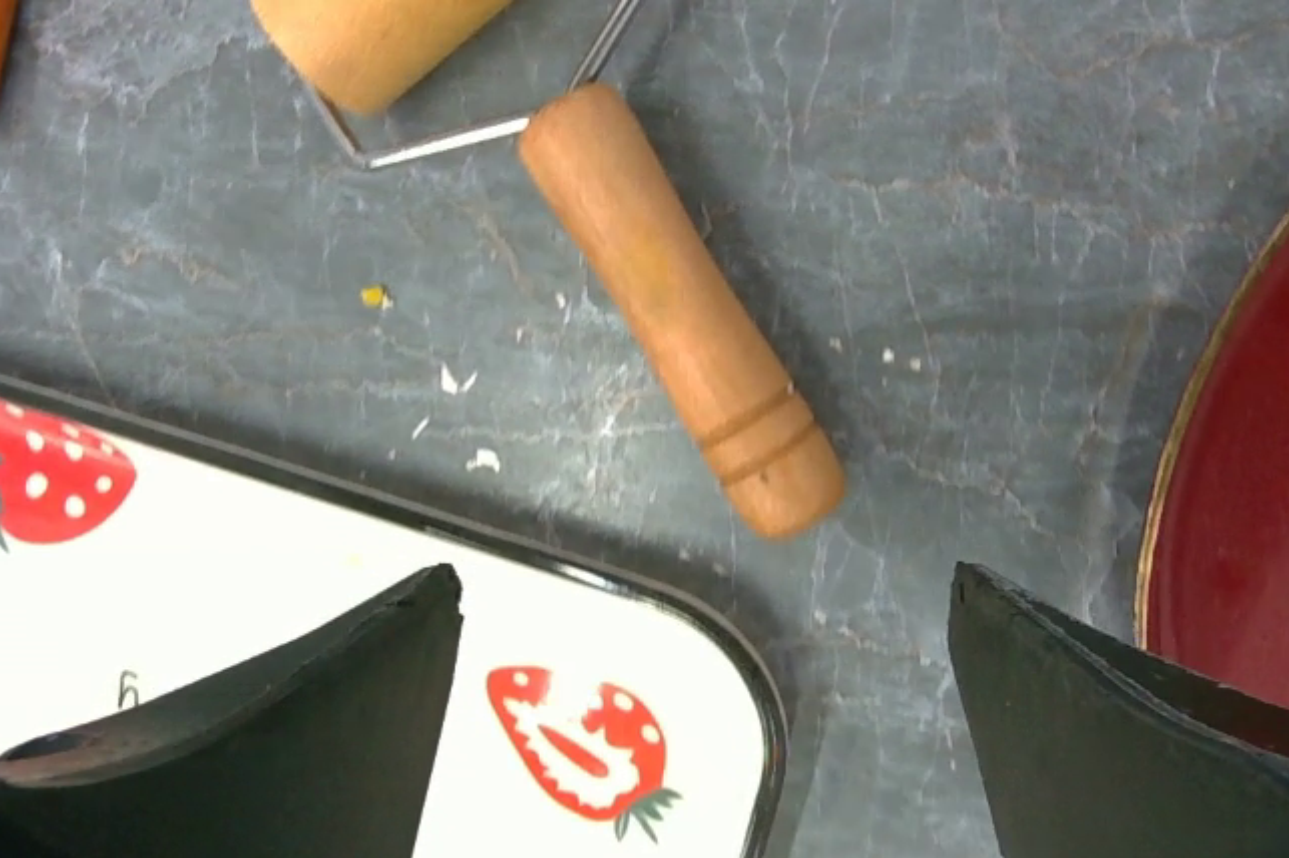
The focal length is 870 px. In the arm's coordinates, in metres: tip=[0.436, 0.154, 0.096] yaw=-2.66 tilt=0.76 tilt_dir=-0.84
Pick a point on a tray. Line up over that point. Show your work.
Tray: at (87, 536)
Going straight down, the gripper lands at: (765, 517)
Gap right in the picture ≈ -0.237 m
Gap up in the picture ≈ -0.020 m
Picture right, in the arm's axes = (cos(yaw), sin(yaw)) = (cos(-2.66), sin(-2.66)) = (-0.886, -0.463)
Picture up, in the arm's axes = (-sin(yaw), cos(yaw)) = (0.463, -0.886)
Move = gap right · picture right + gap up · picture up = -0.237 · (-0.886, -0.463) + (-0.020) · (0.463, -0.886) = (0.201, 0.127) m
Goal = tip + move = (0.436, 0.154) + (0.201, 0.127) = (0.637, 0.281) m
Distance to move = √(0.201² + 0.127²) = 0.238 m
Lined up before moving (within 0.02 m)? 0.238 ≥ 0.02, so no
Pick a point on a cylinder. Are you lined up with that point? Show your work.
Cylinder: at (588, 155)
Going straight down, the gripper lands at: (765, 517)
Gap right in the picture ≈ -0.040 m
Gap up in the picture ≈ 0.084 m
Picture right, in the arm's axes = (cos(yaw), sin(yaw)) = (cos(-2.66), sin(-2.66)) = (-0.886, -0.463)
Picture up, in the arm's axes = (-sin(yaw), cos(yaw)) = (0.463, -0.886)
Move = gap right · picture right + gap up · picture up = -0.040 · (-0.886, -0.463) + 0.084 · (0.463, -0.886) = (0.074, -0.056) m
Goal = tip + move = (0.436, 0.154) + (0.074, -0.056) = (0.510, 0.098) m
Distance to move = √(0.074² + (-0.056)²) = 0.093 m
Lined up (within 0.02 m)? 0.093 ≥ 0.02, so no
